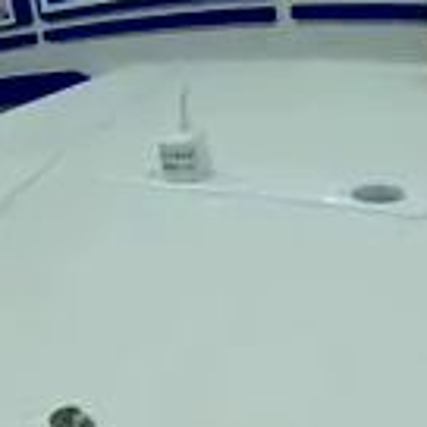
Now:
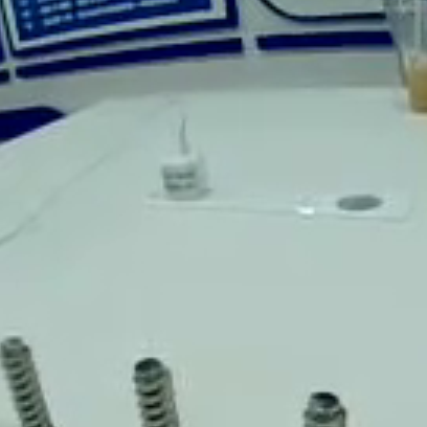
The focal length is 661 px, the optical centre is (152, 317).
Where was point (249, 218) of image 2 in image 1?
[251, 207]
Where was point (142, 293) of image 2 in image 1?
[117, 294]
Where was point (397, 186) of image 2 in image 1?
[418, 176]
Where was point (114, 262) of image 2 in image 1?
[94, 253]
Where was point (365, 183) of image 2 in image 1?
[384, 171]
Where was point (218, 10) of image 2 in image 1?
out of view
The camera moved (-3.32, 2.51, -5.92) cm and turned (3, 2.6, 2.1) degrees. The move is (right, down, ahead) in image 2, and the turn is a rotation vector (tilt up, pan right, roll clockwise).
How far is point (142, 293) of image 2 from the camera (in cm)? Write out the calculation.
Match in image 1: (117, 294)
Lens distortion: small
Without the rotation = (117, 294) rotated by (-3, -2.6, -2.1) degrees = (87, 330)
Parallax in x = 87 − 142 = -55 px
Pixels from centre = 87 − 152 = -65 px
Depth = (focal length × move right − pixels from centre × move ahead) ÷ parallax = (661 × (-3.32) − (-65) × (-5.92)) ÷ (-55) = (-2194.52 − 384.8) ÷ (-55) = -2579.32 ÷ (-55) = 46.9 cm
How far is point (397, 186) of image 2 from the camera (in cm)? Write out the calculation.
Match in image 1: (418, 176)
Lens distortion: too large to triangulate
Estimated depth ≈ 57.7 cm
